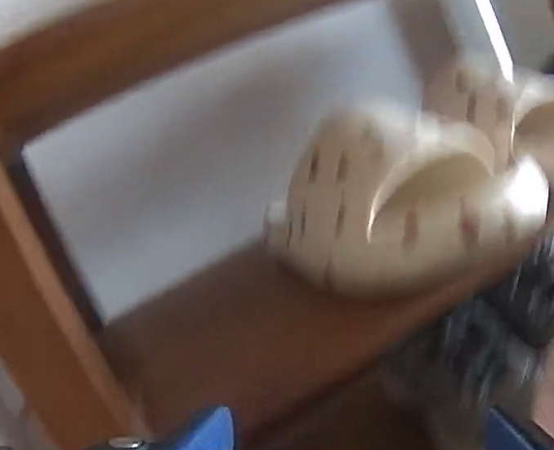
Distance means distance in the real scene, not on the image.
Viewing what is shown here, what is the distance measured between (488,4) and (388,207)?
49.0 centimetres

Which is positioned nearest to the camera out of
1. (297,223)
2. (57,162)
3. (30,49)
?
(30,49)

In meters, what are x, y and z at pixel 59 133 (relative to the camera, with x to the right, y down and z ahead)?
(-0.221, -0.093, 0.586)

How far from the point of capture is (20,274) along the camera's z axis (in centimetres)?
23.1

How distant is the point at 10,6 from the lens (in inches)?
22.65

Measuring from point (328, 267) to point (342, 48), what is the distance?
15.52 inches

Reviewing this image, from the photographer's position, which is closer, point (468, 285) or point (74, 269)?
point (468, 285)

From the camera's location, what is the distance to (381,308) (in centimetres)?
30.8

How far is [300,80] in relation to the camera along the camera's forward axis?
0.654m

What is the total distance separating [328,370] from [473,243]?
9.1 cm

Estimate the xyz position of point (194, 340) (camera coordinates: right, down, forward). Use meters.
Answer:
(-0.054, 0.074, 0.391)

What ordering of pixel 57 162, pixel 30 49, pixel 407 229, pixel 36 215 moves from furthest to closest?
1. pixel 57 162
2. pixel 36 215
3. pixel 407 229
4. pixel 30 49

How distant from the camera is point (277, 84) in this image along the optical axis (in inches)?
25.47

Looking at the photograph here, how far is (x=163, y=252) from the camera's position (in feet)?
2.068

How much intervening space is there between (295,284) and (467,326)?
14.6 centimetres

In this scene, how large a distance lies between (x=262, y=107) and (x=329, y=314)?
36.3cm

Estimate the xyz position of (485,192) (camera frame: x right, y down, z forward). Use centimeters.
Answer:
(10.5, -1.7, 29.6)

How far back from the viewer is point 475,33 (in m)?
0.691

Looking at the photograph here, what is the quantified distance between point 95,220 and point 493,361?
1.331 ft

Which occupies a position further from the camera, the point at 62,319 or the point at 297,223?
the point at 297,223

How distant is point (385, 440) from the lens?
1.636 feet

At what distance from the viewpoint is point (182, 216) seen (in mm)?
634

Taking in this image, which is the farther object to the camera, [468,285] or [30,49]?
[468,285]
